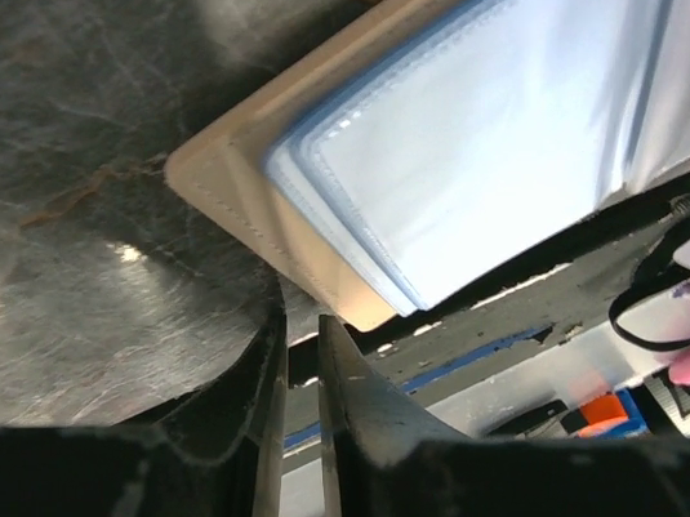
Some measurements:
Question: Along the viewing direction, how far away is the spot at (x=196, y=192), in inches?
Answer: Depth: 3.4 in.

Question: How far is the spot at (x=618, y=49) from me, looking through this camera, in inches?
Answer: About 4.0 in.

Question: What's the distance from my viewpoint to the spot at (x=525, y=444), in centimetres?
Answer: 3.4 cm, roughly.

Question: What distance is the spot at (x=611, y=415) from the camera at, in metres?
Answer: About 0.679 m.

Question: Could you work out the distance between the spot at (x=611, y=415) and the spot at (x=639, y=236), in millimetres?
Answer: Looks like 534 mm.

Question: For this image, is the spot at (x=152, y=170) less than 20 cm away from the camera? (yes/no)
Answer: Yes.

